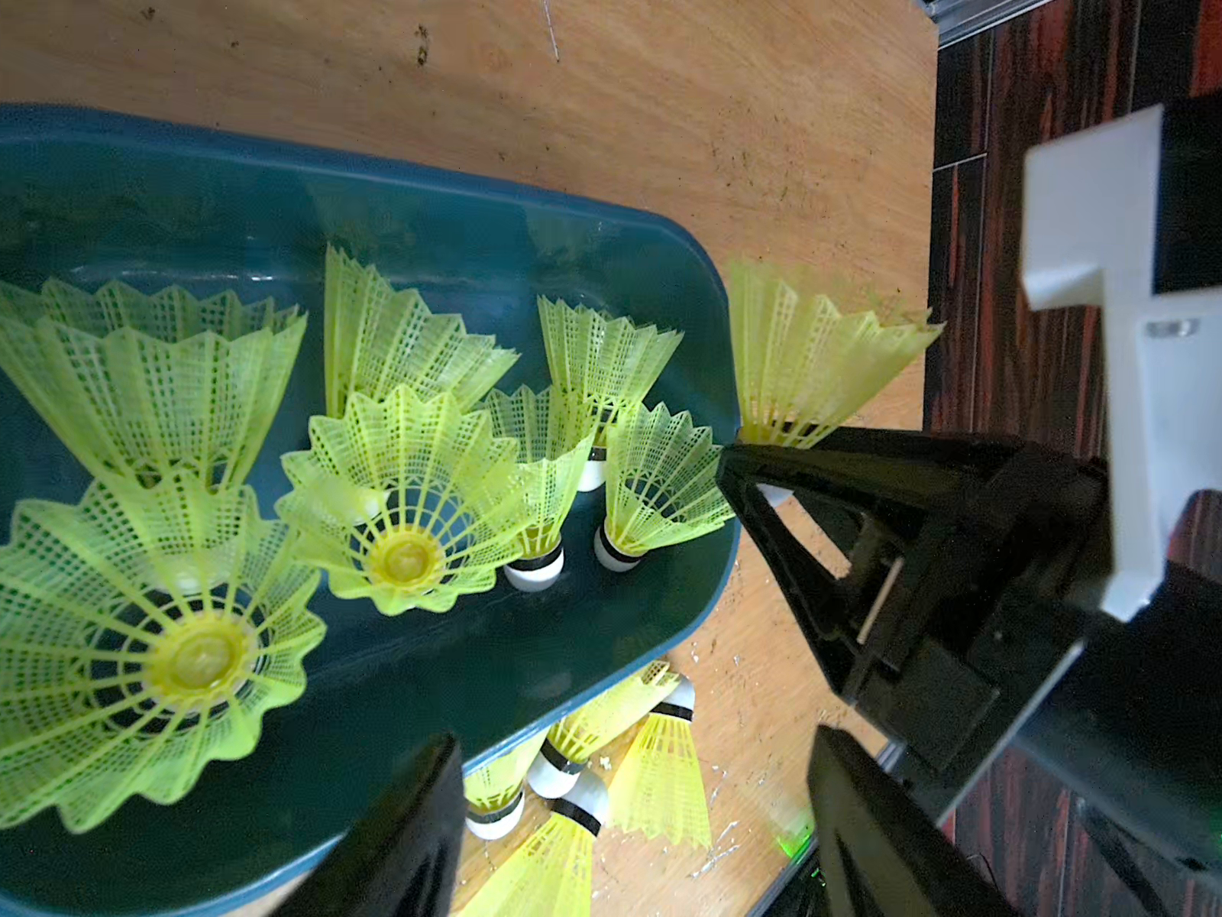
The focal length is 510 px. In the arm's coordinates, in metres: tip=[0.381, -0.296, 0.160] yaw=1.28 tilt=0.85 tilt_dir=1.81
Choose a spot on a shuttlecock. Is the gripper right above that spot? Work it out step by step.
Shuttlecock: pixel (405, 504)
Spot straight below the gripper: (421, 619)
Offset right in the image ≈ 0.004 m
Offset up in the image ≈ 0.031 m
Image right, in the arm's axes = (cos(yaw), sin(yaw)) = (cos(1.28), sin(1.28)) = (0.287, 0.958)
Image up, in the arm's axes = (-sin(yaw), cos(yaw)) = (-0.958, 0.287)
Move = offset right × image right + offset up × image up = 0.004 × (0.287, 0.958) + 0.031 × (-0.958, 0.287) = (-0.029, 0.013) m
Target = tip + move = (0.381, -0.296) + (-0.029, 0.013) = (0.352, -0.283) m
Length of the move = √((-0.029)² + 0.013²) = 0.032 m
Lined up (within 0.02 m)? 0.032 ≥ 0.02, so no
